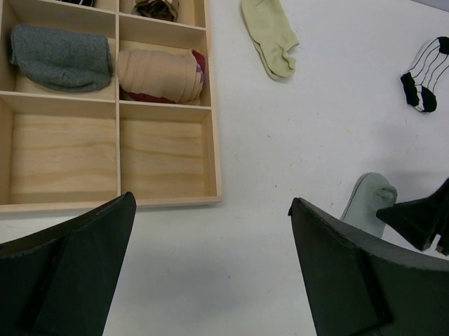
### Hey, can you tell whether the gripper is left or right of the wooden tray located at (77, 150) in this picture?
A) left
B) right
B)

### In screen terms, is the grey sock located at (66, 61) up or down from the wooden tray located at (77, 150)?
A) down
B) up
B)

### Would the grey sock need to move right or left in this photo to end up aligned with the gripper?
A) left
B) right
B)

